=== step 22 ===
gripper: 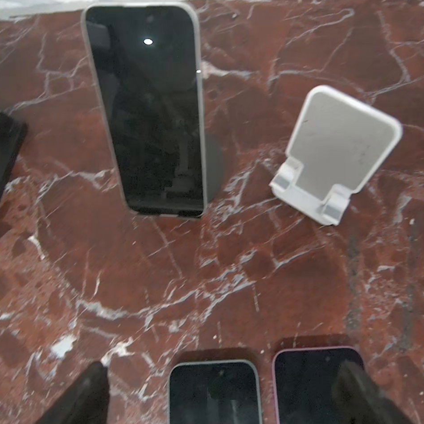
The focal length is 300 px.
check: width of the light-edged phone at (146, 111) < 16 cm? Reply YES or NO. YES
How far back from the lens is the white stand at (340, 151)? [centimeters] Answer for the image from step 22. Estimated at 22.5 cm.
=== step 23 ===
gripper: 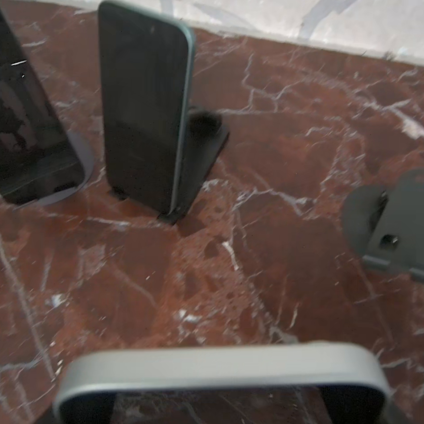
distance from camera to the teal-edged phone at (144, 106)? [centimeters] Looks like 22.0 cm.
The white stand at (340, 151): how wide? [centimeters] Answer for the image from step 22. Close to 6.7 cm.
